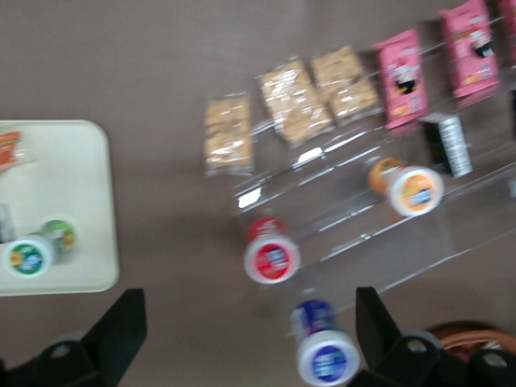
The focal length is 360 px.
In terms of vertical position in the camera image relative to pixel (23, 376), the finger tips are further up.
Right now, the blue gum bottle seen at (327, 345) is 24.7 cm from the gripper tips.
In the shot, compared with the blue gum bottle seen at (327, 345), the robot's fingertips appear higher.
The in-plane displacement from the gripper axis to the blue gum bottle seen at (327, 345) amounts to 5.9 cm right and 15.1 cm down.
